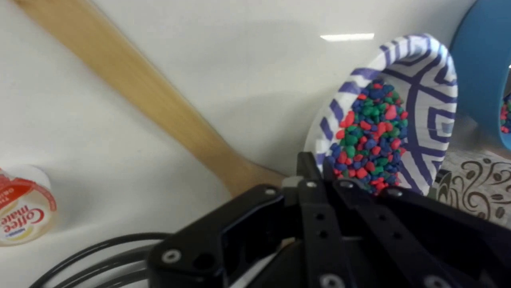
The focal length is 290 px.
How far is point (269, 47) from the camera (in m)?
0.198
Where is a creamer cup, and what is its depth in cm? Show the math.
Location: (26, 212)
Edges: (28, 165), (28, 241)
Apparent size = 241 − 165 = 76 px
Real size ≈ 4.0 cm
Depth = focal length × real size / apparent size = 290 × 4.0 / 76 = 15.3 cm
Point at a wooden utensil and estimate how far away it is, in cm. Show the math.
Location: (139, 88)
Edges: (134, 105), (162, 74)
Apparent size = √((162 − 134)² + (105 − 74)²) = 42 px
Real size ≈ 2.4 cm
Depth = focal length × real size / apparent size = 290 × 2.4 / 42 = 16.6 cm
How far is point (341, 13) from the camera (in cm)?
21.4
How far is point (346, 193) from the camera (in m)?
0.122
